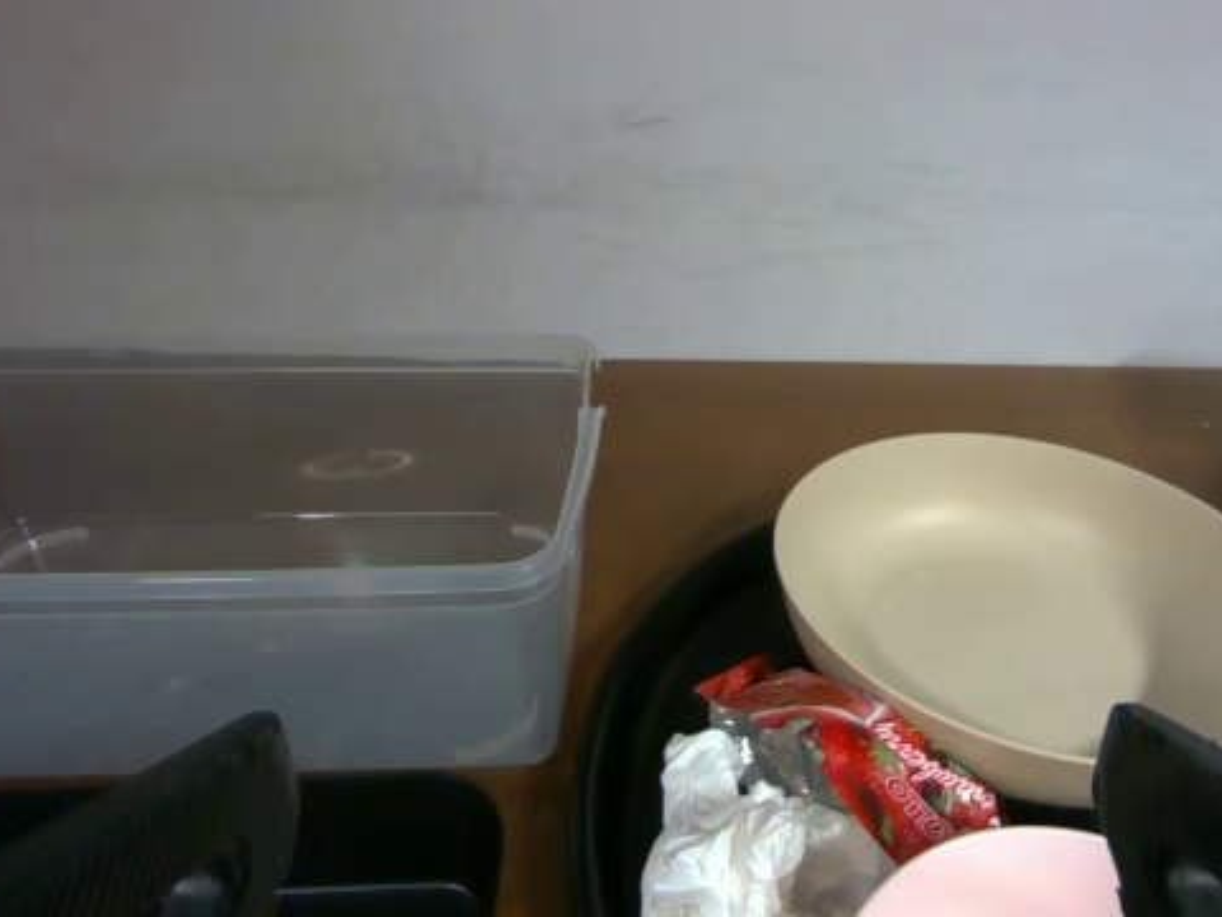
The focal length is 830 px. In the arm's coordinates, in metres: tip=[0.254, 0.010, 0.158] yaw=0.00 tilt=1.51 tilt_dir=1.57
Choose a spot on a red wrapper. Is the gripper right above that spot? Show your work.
Red wrapper: pixel (833, 747)
Going straight down, the gripper lands: below the image
Error right in the image ≈ 0.043 m
Error up in the image ≈ 0.111 m
Image right, in the arm's axes = (cos(yaw), sin(yaw)) = (cos(0.00), sin(0.00)) = (1.000, 0.000)
Image up, in the arm's axes = (-sin(yaw), cos(yaw)) = (0.000, 1.000)
Move = error right × image right + error up × image up = 0.043 × (1.000, 0.000) + 0.111 × (0.000, 1.000) = (0.043, 0.111) m
Goal = tip + move = (0.254, 0.010) + (0.043, 0.111) = (0.297, 0.121) m
Length of the move = √(0.043² + 0.111²) = 0.119 m
Lined up (within 0.02 m)? 0.119 ≥ 0.02, so no
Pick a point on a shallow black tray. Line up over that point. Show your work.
Shallow black tray: pixel (714, 622)
Going straight down, the gripper lands: below the image
Error right in the image ≈ 0.008 m
Error up in the image ≈ 0.212 m
Image right, in the arm's axes = (cos(yaw), sin(yaw)) = (cos(0.00), sin(0.00)) = (1.000, 0.000)
Image up, in the arm's axes = (-sin(yaw), cos(yaw)) = (0.000, 1.000)
Move = error right × image right + error up × image up = 0.008 × (1.000, 0.000) + 0.212 × (0.000, 1.000) = (0.008, 0.212) m
Goal = tip + move = (0.254, 0.010) + (0.008, 0.212) = (0.262, 0.222) m
Length of the move = √(0.008² + 0.212²) = 0.212 m
Lined up before moving (within 0.02 m)? 0.212 ≥ 0.02, so no
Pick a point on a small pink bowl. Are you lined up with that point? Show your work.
Small pink bowl: pixel (1009, 869)
Going straight down, the gripper lands: below the image
Error right in the image ≈ 0.081 m
Error up in the image ≈ 0.065 m
Image right, in the arm's axes = (cos(yaw), sin(yaw)) = (cos(0.00), sin(0.00)) = (1.000, 0.000)
Image up, in the arm's axes = (-sin(yaw), cos(yaw)) = (0.000, 1.000)
Move = error right × image right + error up × image up = 0.081 × (1.000, 0.000) + 0.065 × (0.000, 1.000) = (0.081, 0.065) m
Goal = tip + move = (0.254, 0.010) + (0.081, 0.065) = (0.335, 0.075) m
Length of the move = √(0.081² + 0.065²) = 0.104 m
Lined up (within 0.02 m)? 0.104 ≥ 0.02, so no
